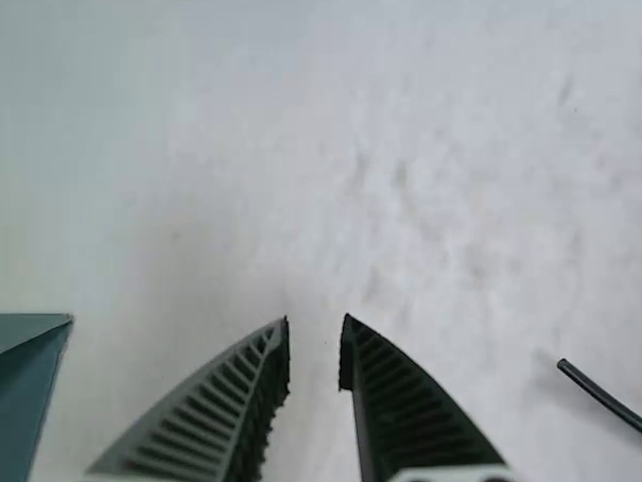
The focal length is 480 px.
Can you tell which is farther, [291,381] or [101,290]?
[101,290]

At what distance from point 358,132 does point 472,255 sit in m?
0.068

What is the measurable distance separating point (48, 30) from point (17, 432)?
205mm

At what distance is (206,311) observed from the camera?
7.29 inches

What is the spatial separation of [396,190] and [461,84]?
0.052 m

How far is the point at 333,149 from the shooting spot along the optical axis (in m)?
0.198

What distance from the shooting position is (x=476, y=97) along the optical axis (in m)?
0.192

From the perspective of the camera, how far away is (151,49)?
23.7 cm

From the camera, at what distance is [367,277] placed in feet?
0.581

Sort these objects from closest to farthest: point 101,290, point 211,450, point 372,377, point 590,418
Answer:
1. point 211,450
2. point 372,377
3. point 590,418
4. point 101,290

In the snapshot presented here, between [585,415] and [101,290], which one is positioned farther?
[101,290]

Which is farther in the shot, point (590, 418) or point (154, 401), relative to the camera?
point (154, 401)

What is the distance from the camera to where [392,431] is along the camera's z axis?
8.9 centimetres

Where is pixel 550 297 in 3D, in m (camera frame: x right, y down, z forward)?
(0.075, 0.019, 0.162)

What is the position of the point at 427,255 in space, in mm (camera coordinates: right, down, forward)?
(38, 5, 175)

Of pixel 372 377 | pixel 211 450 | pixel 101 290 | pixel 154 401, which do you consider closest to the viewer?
pixel 211 450

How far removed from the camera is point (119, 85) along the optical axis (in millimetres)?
234

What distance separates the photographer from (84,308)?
0.645ft

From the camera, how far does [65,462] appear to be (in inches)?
6.94

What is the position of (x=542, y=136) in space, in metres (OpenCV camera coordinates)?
(0.082, -0.039, 0.181)

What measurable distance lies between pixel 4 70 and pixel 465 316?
0.867ft

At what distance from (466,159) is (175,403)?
13.7 centimetres

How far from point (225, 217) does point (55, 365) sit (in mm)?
89
